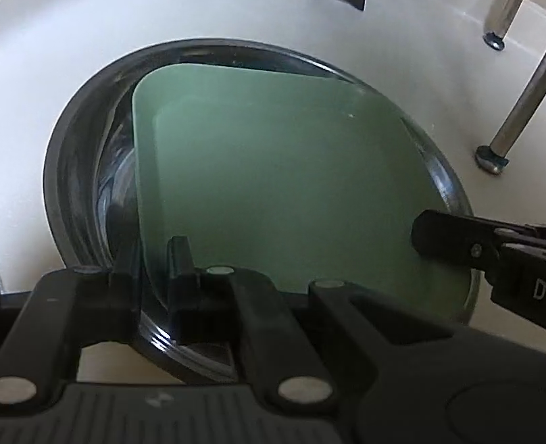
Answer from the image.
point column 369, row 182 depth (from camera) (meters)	0.230
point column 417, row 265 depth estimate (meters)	0.210
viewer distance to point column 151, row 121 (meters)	0.213
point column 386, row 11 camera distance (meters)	0.491
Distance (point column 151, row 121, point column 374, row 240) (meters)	0.110
